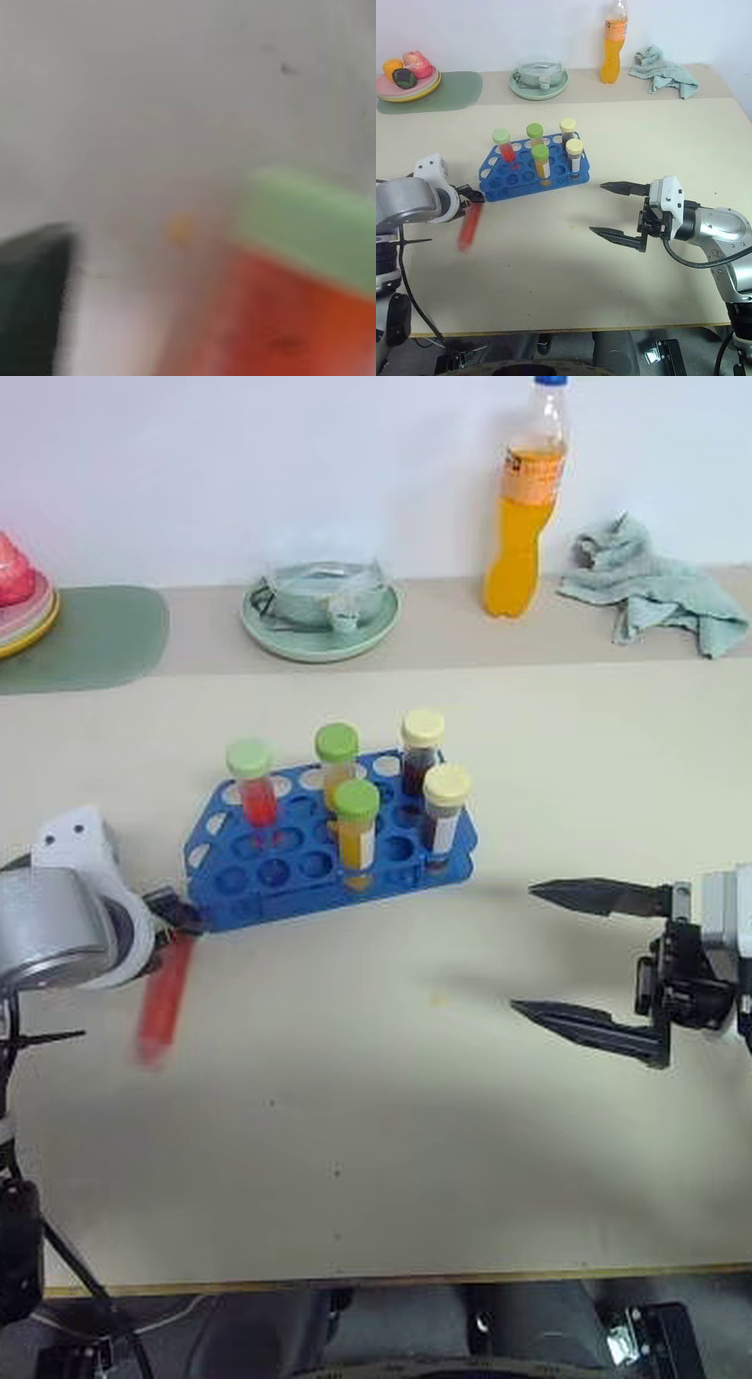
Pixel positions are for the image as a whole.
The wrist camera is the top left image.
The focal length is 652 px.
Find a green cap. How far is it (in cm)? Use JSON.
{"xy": [340, 238], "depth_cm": 10.1}
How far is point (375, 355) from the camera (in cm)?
10.9
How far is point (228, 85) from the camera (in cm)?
11.6
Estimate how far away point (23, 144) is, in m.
0.11
